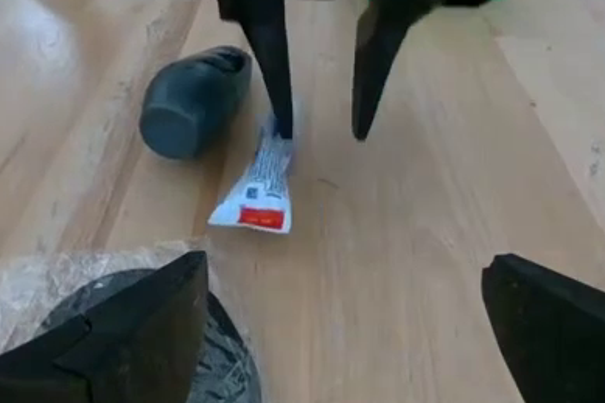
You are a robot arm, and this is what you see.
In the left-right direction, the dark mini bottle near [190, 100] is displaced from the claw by 2.4 in left.
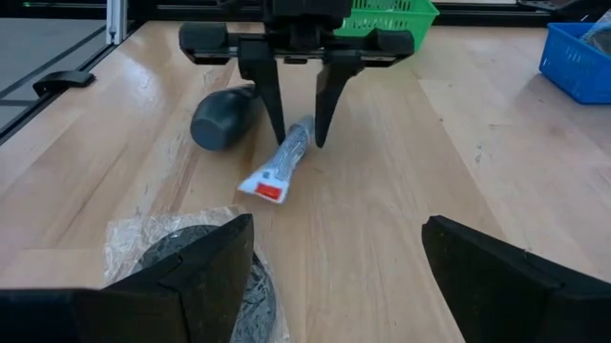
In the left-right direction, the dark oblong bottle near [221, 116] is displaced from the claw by 3.1 in left.
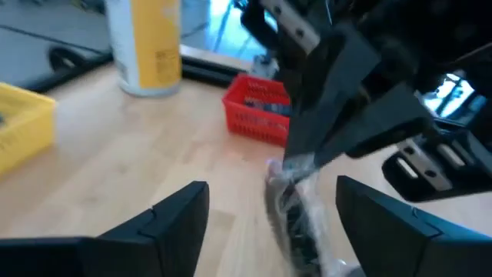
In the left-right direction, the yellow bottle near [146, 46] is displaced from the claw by 6.6 in left.
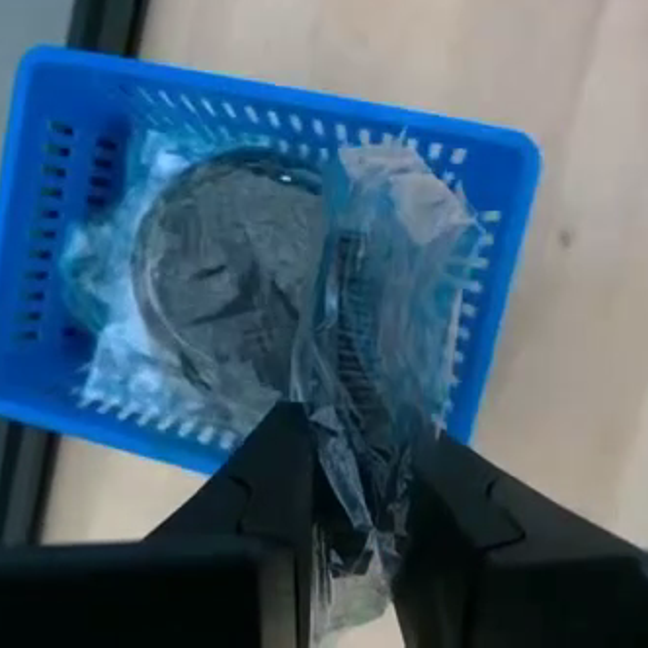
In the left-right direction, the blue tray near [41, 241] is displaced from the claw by 3.4 in left.
